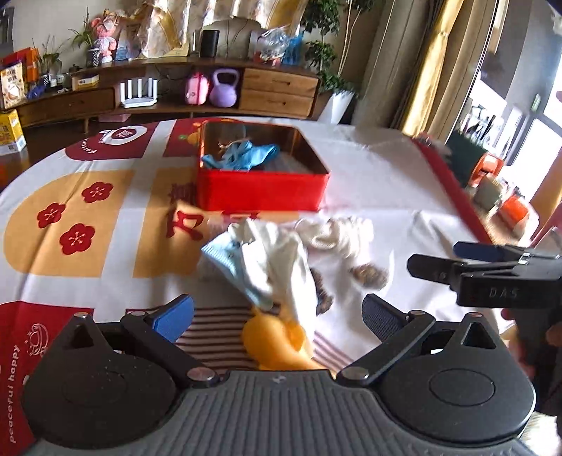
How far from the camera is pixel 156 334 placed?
3.11 inches

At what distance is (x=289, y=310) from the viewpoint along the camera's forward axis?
0.700 feet

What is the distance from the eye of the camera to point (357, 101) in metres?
1.773

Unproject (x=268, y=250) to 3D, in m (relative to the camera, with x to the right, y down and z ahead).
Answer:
(-0.010, 0.017, 0.272)

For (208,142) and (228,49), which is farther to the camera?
(228,49)

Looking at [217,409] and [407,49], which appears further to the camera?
[407,49]

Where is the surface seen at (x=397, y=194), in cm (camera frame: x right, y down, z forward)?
(24.1, -7.9, 49.0)

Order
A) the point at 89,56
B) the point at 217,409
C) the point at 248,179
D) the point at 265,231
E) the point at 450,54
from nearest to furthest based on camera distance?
the point at 217,409 < the point at 265,231 < the point at 248,179 < the point at 89,56 < the point at 450,54

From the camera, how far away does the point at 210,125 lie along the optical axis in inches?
16.89

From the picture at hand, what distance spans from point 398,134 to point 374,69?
1322 millimetres

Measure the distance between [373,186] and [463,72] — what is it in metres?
1.662

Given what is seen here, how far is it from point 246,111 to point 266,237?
1.550m

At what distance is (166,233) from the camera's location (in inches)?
11.78

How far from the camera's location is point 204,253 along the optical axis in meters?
0.241

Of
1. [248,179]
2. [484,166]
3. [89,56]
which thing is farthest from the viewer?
[89,56]

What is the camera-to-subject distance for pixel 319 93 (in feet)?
5.277

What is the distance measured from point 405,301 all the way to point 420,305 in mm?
24

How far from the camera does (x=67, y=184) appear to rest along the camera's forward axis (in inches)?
12.81

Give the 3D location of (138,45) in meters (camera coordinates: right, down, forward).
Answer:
(-0.951, -1.279, 1.251)

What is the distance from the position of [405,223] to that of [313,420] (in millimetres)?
429

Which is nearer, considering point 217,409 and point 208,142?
point 217,409

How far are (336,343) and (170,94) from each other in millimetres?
1982

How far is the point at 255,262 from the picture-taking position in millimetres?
251
